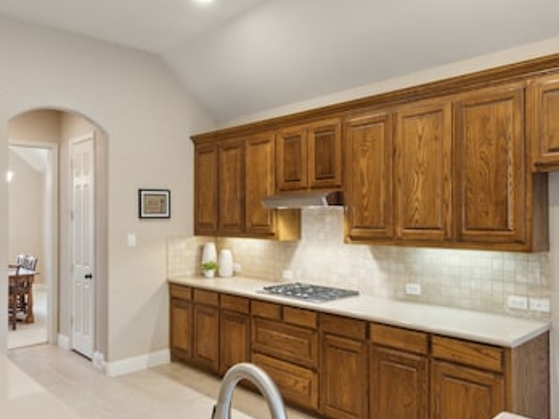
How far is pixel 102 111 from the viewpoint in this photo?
183 inches

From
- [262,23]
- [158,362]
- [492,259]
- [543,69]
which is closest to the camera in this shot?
[543,69]

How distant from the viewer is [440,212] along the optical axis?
3191 mm

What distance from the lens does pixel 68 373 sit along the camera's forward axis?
4.77 metres

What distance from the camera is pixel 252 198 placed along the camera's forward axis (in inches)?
181

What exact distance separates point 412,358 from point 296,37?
8.44 feet

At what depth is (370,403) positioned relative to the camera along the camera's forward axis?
10.6 feet

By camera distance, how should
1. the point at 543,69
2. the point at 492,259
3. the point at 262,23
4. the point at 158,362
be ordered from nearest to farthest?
the point at 543,69 < the point at 492,259 < the point at 262,23 < the point at 158,362

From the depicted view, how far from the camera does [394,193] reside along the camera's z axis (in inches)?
136

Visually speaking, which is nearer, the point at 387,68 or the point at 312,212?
the point at 387,68

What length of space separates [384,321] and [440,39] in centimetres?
193

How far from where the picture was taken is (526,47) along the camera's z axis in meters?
3.07

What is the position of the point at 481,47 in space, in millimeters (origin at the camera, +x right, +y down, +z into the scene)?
(1333, -1070, 3239)

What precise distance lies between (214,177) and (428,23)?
258cm

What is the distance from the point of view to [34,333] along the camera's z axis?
647cm

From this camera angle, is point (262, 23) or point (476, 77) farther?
point (262, 23)

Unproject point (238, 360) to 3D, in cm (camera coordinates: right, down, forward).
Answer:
(-34, 128, 419)

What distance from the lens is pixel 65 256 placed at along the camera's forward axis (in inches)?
225

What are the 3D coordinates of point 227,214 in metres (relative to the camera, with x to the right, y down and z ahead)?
(-0.51, 0.05, 4.86)

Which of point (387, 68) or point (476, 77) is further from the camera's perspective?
point (387, 68)

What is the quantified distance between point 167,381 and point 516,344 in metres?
3.11

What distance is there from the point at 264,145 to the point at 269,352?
1.81 metres

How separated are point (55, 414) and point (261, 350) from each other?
8.42ft
